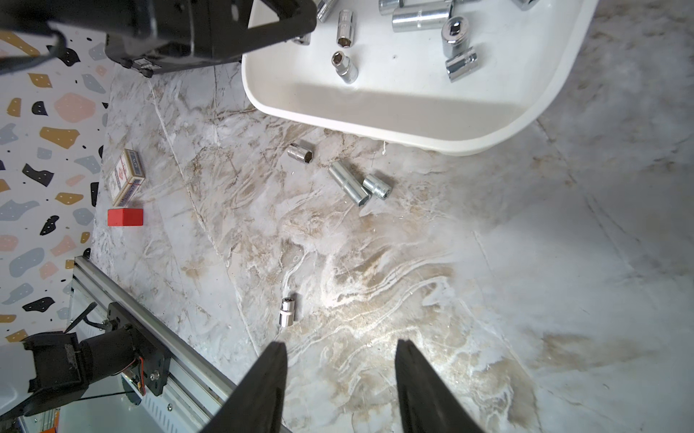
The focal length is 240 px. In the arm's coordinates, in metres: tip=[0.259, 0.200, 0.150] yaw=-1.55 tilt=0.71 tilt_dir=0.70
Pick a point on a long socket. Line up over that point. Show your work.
Long socket: pixel (355, 191)
Spot straight below the gripper: (417, 287)
Offset right in the picture ≈ -0.051 m
Offset up in the picture ≈ 0.081 m
Picture right, in the arm's axes = (cos(yaw), sin(yaw)) = (cos(-1.55), sin(-1.55)) = (0.021, -1.000)
Picture up, in the arm's axes = (-sin(yaw), cos(yaw)) = (1.000, 0.021)
Move = offset right * picture right + offset up * picture up = -0.051 * (0.021, -1.000) + 0.081 * (1.000, 0.021) = (0.080, 0.053) m
Target = tip + move = (0.259, 0.200) + (0.080, 0.053) = (0.339, 0.253) m
Length of the move = sqrt(0.080^2 + 0.053^2) = 0.096 m
Lined up to begin with (within 0.02 m)? 0.096 >= 0.02, so no
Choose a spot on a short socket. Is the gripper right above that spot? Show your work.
Short socket: pixel (456, 27)
Spot straight below the gripper: (417, 287)
Offset right in the picture ≈ 0.039 m
Offset up in the picture ≈ 0.190 m
Picture right, in the arm's axes = (cos(yaw), sin(yaw)) = (cos(-1.55), sin(-1.55)) = (0.021, -1.000)
Picture up, in the arm's axes = (-sin(yaw), cos(yaw)) = (1.000, 0.021)
Move = offset right * picture right + offset up * picture up = 0.039 * (0.021, -1.000) + 0.190 * (1.000, 0.021) = (0.191, -0.035) m
Target = tip + move = (0.259, 0.200) + (0.191, -0.035) = (0.450, 0.165) m
Length of the move = sqrt(0.191^2 + (-0.035)^2) = 0.194 m
Lined up (within 0.02 m)? 0.194 >= 0.02, so no
